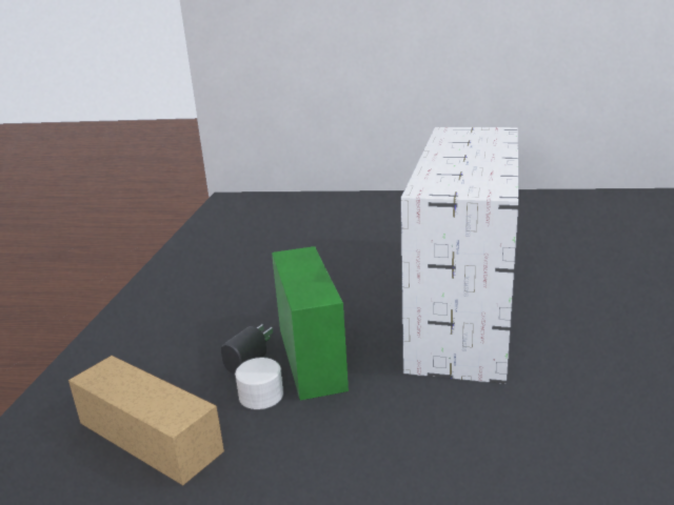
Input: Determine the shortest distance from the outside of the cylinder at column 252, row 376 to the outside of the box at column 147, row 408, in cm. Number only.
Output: 5
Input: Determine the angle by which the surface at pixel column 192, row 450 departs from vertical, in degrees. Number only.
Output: 0
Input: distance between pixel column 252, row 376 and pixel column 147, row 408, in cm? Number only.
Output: 10
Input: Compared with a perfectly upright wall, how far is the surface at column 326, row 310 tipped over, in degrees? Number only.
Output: 2
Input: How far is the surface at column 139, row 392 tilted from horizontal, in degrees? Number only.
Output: 0
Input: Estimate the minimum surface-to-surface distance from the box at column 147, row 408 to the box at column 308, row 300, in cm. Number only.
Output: 9
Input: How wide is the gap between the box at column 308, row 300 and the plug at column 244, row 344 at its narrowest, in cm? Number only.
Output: 1
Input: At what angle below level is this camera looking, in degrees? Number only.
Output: 24
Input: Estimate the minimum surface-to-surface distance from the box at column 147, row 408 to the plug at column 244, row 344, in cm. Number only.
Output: 8
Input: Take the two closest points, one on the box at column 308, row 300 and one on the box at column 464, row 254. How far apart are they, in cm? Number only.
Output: 6
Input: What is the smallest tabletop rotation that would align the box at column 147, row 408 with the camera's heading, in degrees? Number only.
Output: 53
